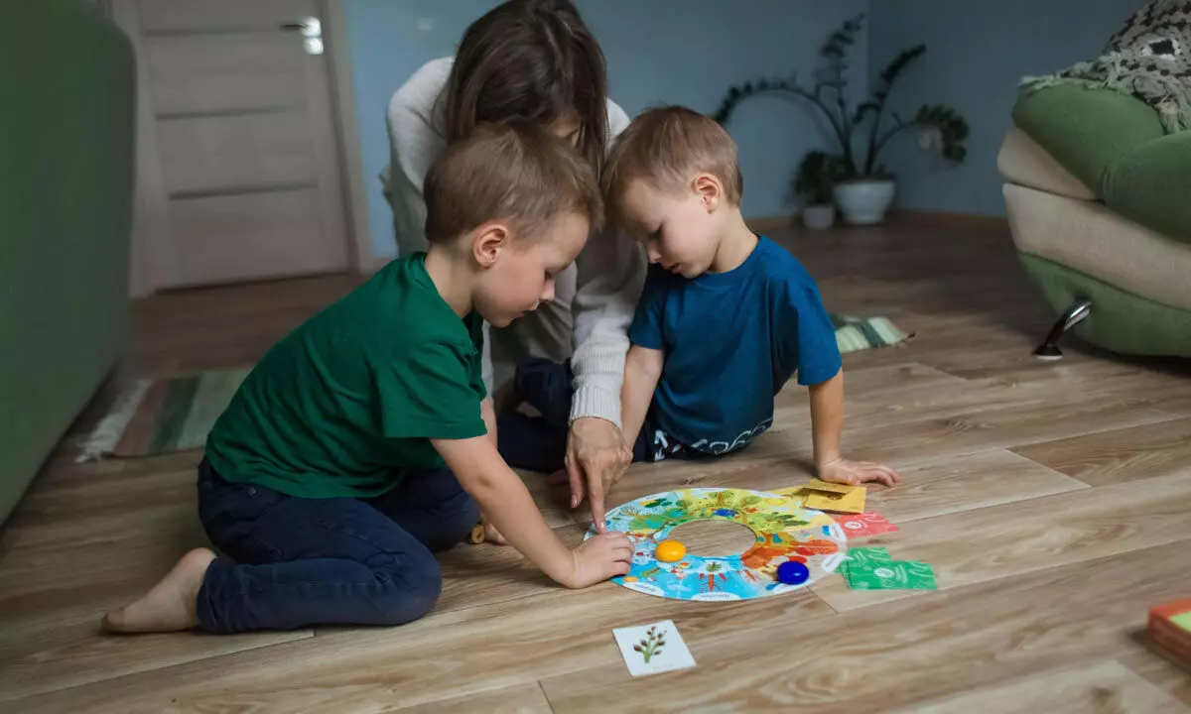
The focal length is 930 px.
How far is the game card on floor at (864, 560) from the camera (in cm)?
97.9
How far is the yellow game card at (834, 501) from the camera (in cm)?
112.2
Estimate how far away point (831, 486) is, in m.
1.173
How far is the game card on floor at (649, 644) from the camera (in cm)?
83.8
